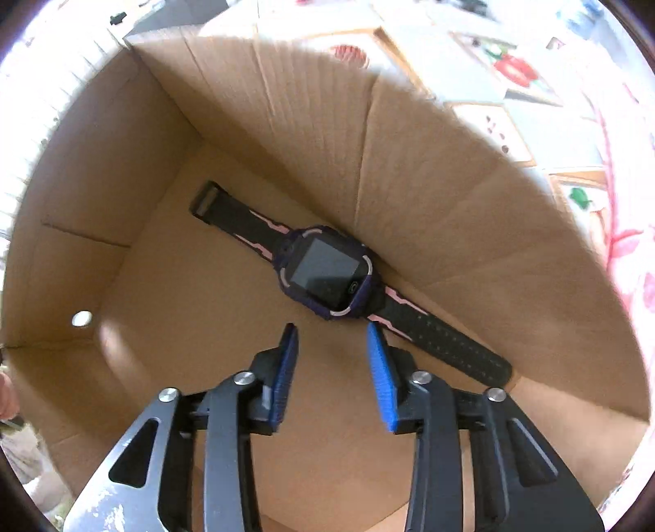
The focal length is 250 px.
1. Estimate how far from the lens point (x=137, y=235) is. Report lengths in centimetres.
15.1 cm
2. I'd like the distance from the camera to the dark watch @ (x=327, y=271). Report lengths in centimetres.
13.2 cm
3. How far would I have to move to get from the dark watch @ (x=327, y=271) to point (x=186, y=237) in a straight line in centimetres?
10.0 cm
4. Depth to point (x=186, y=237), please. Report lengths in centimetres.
14.8 cm
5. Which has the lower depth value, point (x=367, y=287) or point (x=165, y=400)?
point (x=165, y=400)
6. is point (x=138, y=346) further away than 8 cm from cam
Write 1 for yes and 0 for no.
1
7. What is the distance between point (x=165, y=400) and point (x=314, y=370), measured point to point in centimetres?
9.0 cm
